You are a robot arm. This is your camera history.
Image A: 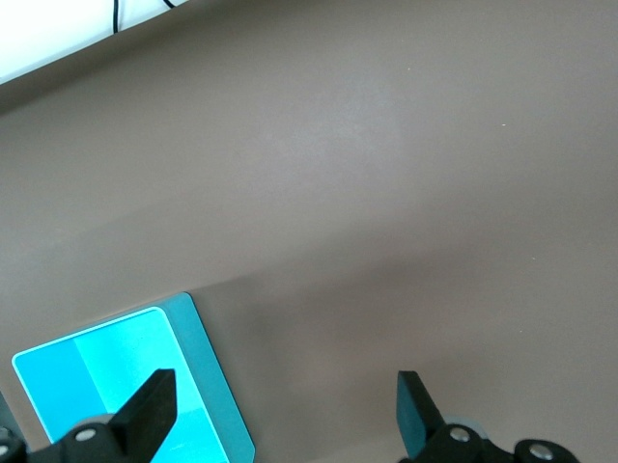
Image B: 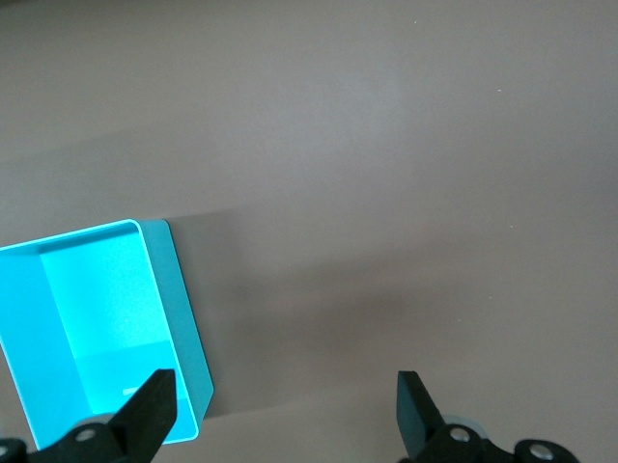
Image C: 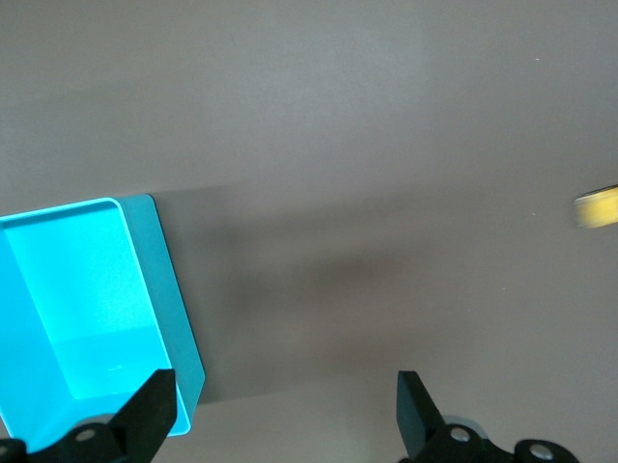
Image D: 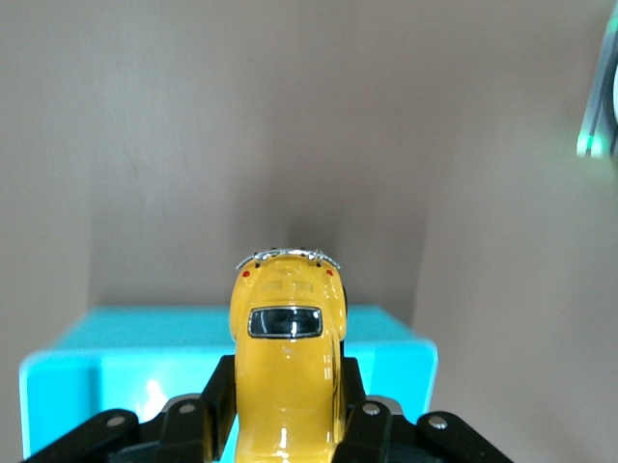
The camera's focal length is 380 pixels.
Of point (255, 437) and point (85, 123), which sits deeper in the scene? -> Point (85, 123)
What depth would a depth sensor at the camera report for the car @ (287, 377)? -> Roughly 130 millimetres
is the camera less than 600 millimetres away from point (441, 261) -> Yes
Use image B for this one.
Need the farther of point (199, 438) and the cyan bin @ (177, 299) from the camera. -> Point (199, 438)
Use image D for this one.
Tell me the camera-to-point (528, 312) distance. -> Roughly 475 millimetres
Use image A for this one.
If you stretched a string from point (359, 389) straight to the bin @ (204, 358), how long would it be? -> Roughly 250 millimetres
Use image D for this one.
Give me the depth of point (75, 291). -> Roughly 343 millimetres
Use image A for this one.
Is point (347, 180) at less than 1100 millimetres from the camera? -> Yes
